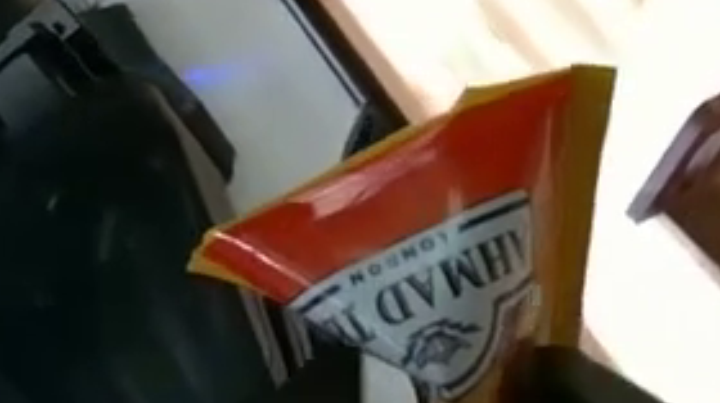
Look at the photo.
- Work out how far point [397, 309] is from the camera's viewpoint. Give it in millimeters. Number only.
= 88
- Looking at this photo, what's the depth of point [379, 98]? Give it in millimeters. Number only.
= 606
- the depth at point [1, 121]? Give it in millimeters. Number only.
= 116
- Compute the depth of point [268, 322] in camera coordinates. Give it in millimeters. Number only.
= 115
- What's the z-distance of point [27, 214] from the camera? Give it in millimeters. Number only.
= 115
- How far is point [196, 188] from where the picture was taken? Give it in millimeters. Number only.
= 114
- For this image, is point [194, 365] less than 240 mm away from the camera?
= Yes
